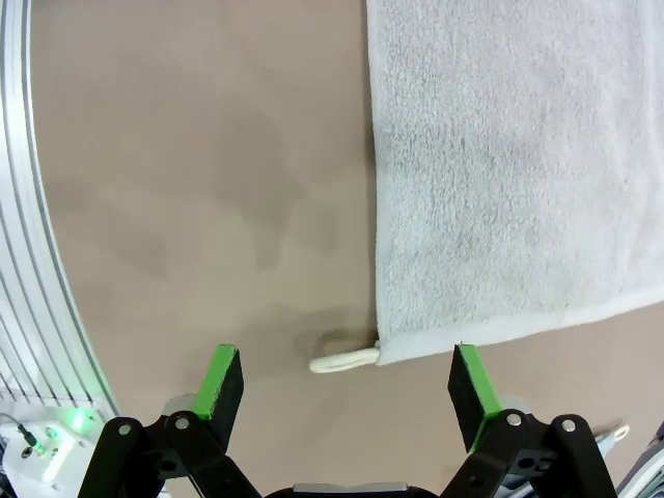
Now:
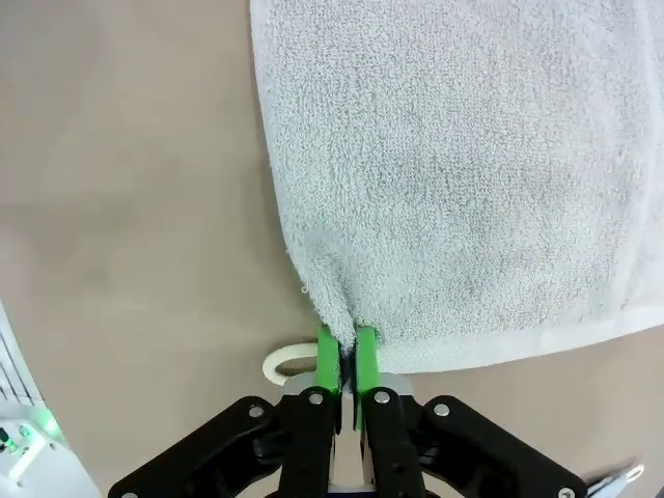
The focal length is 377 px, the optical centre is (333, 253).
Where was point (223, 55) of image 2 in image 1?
[341, 94]
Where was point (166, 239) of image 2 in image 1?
[280, 252]
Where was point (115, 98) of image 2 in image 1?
[231, 123]
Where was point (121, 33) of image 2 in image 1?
[236, 60]
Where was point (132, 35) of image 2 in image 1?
[248, 63]
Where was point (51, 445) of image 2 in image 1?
[80, 443]
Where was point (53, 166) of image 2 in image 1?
[156, 184]
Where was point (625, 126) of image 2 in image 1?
[629, 156]
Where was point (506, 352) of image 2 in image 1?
[535, 330]
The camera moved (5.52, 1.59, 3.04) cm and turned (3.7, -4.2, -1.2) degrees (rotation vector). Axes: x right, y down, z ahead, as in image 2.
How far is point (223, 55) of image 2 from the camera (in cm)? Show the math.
In image 1: (341, 94)
Lens distortion: too large to triangulate
Estimated depth: about 12.0 cm
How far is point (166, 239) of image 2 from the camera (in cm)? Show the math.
In image 1: (280, 252)
Lens distortion: too large to triangulate
Estimated depth: about 14.1 cm
